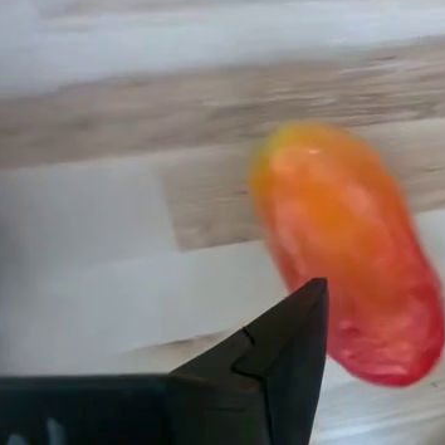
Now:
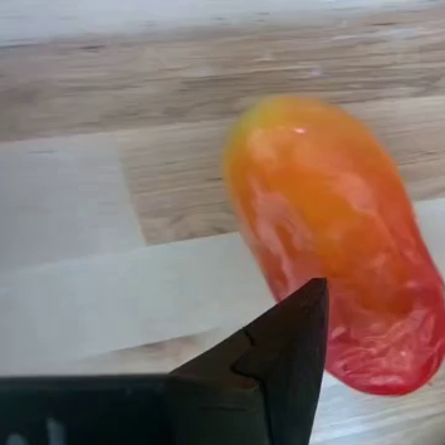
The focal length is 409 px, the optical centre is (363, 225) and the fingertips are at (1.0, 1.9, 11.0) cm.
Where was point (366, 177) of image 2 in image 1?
[371, 191]
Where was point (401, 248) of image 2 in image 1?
[401, 251]
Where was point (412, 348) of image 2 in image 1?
[412, 341]
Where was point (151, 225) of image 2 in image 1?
[185, 233]
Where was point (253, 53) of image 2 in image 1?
[274, 85]
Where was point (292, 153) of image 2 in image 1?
[307, 170]
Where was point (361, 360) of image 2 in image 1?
[366, 350]
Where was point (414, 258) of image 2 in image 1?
[413, 259]
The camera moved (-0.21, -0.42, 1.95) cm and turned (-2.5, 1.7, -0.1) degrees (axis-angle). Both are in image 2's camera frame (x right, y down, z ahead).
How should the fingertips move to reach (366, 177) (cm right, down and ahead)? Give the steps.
Same point in image 1: (371, 191)
Lens distortion: small
Without the rotation = (371, 191) rotated by (2.5, -1.7, 0.1) degrees = (359, 173)
Shift in x = 359 - 366 = -7 px, too small to triangulate
Depth by eye ≈ 12.6 cm
Right of the camera = (x - centre x) × depth / focal length = (366 - 363) × 12.6 / 409 = 0.1 cm
Down from the camera = (y - centre y) × depth / focal length = (177 - 225) × 12.6 / 409 = -1.5 cm
From the fingertips = (right, down, depth) - fingertips = (0.1, -1.5, 12.6) - (1.0, 1.9, 11.0) = (-0.9, -3.4, 1.6) cm
Would closing now pinch that exact spot? no
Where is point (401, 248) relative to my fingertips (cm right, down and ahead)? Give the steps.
Same point in image 1: (401, 251)
Lens distortion: small
Without the rotation = (401, 251) rotated by (2.5, -1.7, 0.1) degrees = (389, 233)
Shift in y = 233 - 248 = -15 px
Pixels from centre = 233 - 225 = 8 px
Depth = (focal length × move down - pixels from centre × move ahead) / shift = (409 × (-0.42) - 8 × 1.95) / (-15) = (-171.78 - 15.6) / (-15) = -187.38 / (-15) = 12.5 cm
Right of the camera = (x - centre x) × depth / focal length = (401 - 363) × 12.5 / 409 = 1.2 cm
Down from the camera = (y - centre y) × depth / focal length = (248 - 225) × 12.5 / 409 = 0.7 cm
From the fingertips = (right, down, depth) - fingertips = (1.2, 0.7, 12.5) - (1.0, 1.9, 11.0) = (0.2, -1.2, 1.5) cm
Would closing now pinch that exact spot? no
